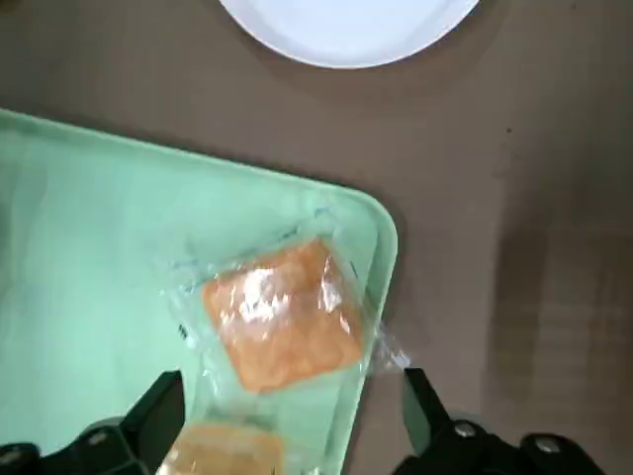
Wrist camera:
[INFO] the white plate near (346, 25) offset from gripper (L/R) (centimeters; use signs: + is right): +2.6
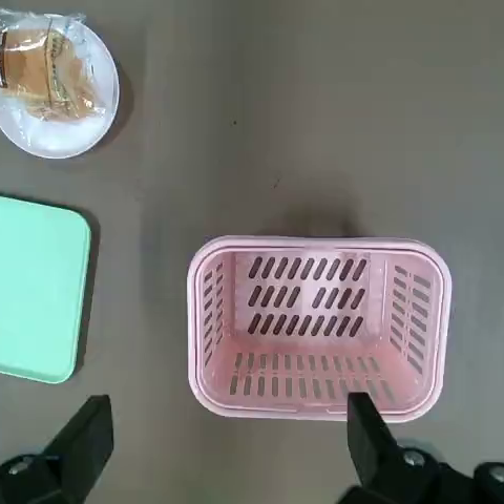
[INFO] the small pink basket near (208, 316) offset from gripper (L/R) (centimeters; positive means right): -4.8
